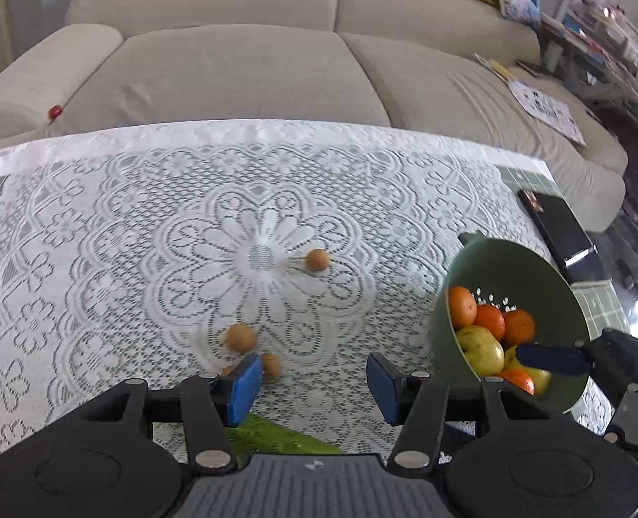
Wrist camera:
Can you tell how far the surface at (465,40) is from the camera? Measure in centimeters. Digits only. 106.1
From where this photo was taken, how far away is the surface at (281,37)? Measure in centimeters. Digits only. 81.7
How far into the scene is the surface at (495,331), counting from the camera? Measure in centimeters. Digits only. 30.9
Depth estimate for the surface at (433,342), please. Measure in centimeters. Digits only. 30.9
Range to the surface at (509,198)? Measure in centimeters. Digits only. 52.9
